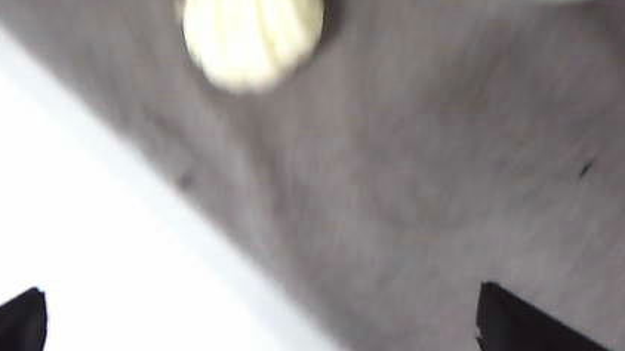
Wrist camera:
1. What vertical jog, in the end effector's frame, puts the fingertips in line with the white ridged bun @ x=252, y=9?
up: 0.032 m
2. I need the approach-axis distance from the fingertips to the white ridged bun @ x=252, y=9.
0.136 m
